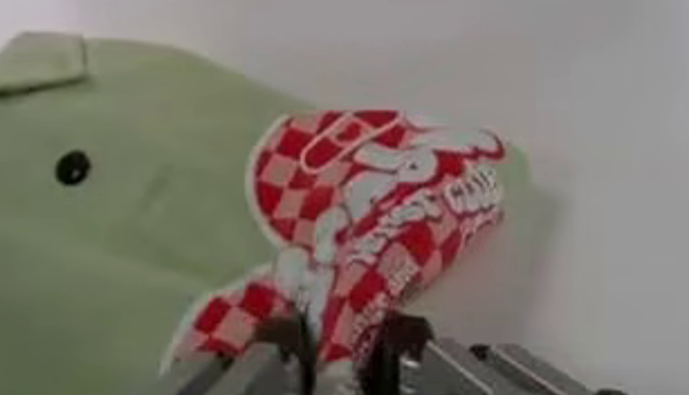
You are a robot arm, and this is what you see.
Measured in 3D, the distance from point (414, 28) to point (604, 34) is 101 millimetres.
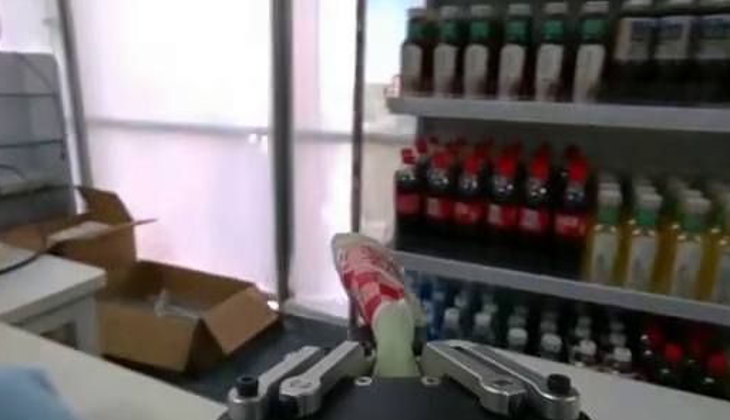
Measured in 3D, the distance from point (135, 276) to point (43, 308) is 1577 millimetres.
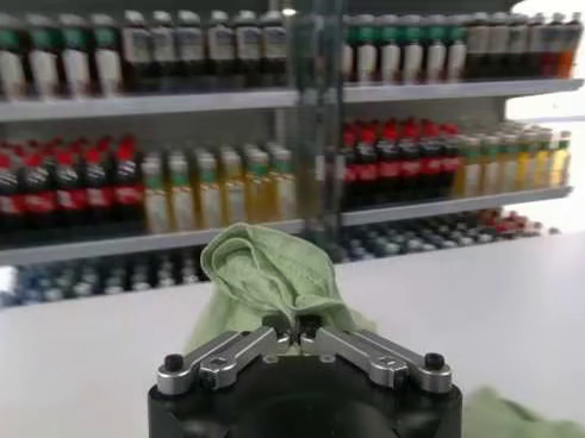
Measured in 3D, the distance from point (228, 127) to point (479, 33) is 832 millimetres.
